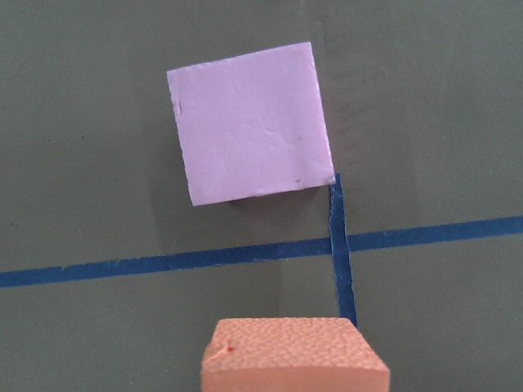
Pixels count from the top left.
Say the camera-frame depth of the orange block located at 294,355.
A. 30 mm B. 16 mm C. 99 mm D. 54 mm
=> C
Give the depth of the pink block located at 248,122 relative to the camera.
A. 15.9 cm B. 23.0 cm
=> A
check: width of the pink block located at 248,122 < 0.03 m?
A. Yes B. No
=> B
